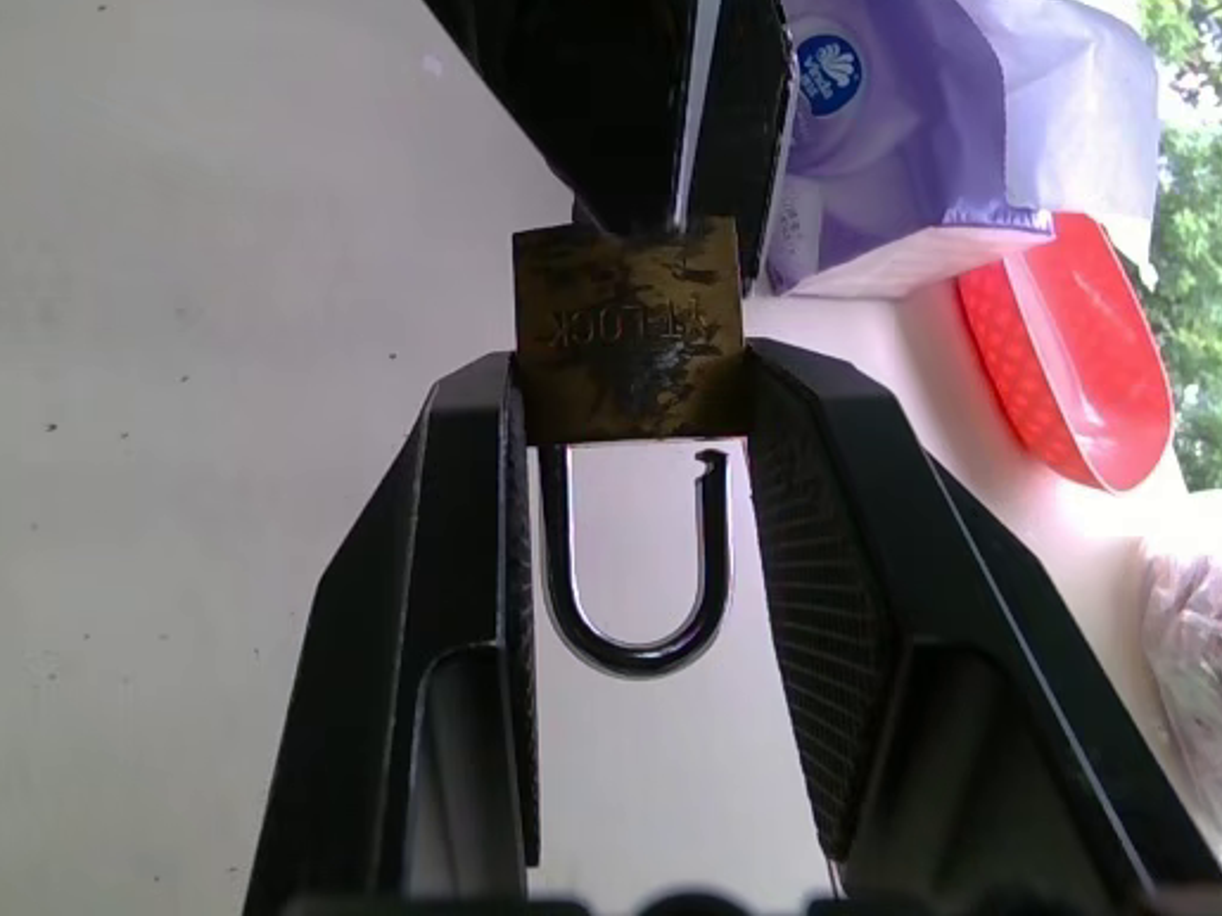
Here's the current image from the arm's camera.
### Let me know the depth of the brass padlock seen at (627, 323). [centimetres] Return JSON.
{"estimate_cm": 10}

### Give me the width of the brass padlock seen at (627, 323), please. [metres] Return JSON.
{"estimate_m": 0.02}

